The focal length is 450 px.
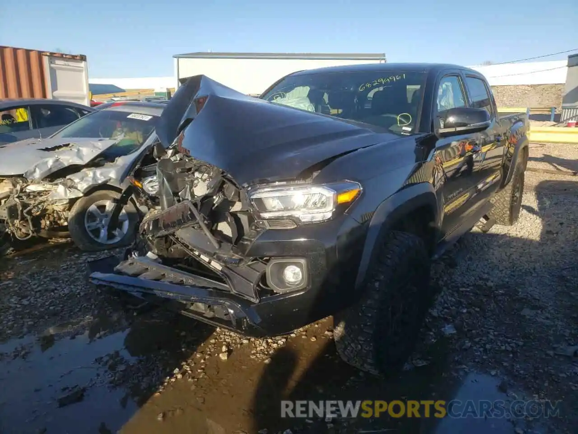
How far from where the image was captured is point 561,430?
2369mm

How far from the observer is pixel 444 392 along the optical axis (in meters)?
2.70

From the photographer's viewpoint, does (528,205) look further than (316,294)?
Yes

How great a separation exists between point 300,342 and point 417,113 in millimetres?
1838

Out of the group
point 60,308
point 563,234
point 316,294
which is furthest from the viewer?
point 563,234

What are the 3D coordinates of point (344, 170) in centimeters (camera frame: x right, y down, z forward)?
(29, -24, 233)

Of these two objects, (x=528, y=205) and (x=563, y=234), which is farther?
(x=528, y=205)

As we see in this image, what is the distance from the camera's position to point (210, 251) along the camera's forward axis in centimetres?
247

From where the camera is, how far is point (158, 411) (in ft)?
8.23

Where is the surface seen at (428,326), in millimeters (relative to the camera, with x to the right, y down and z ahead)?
(1050, 826, 3408)

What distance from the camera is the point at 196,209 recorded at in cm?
259

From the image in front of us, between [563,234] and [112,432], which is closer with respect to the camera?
[112,432]

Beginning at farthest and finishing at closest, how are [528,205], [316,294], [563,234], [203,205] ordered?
[528,205] > [563,234] > [203,205] > [316,294]

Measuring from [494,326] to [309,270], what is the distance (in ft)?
6.46

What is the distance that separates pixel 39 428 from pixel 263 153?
187 cm

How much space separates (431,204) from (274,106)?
1245 mm

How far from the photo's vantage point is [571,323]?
340 centimetres

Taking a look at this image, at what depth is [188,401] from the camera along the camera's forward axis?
2598 mm

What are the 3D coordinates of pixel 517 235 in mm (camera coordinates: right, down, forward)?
(2745, 220, 5426)

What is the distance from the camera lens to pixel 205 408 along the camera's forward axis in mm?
2535

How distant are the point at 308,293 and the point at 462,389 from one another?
1274 mm

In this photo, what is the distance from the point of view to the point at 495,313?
357cm

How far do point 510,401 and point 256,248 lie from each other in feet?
5.70
